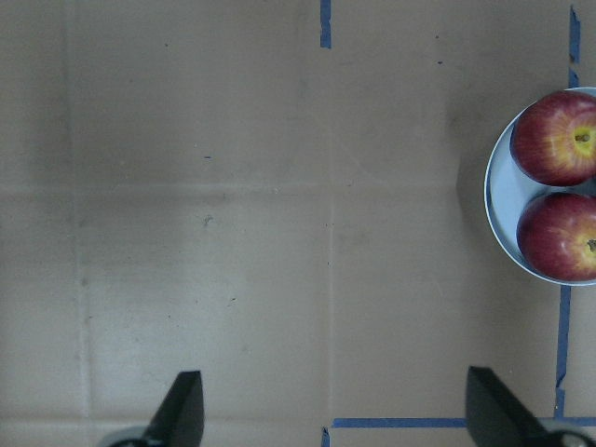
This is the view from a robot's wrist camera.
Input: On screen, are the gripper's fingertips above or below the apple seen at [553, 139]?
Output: Below
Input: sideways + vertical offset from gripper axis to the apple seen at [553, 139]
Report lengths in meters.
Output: Right 0.189 meters, then up 0.108 meters
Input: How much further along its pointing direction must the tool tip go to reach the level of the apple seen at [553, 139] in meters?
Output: Roughly 0.192 meters
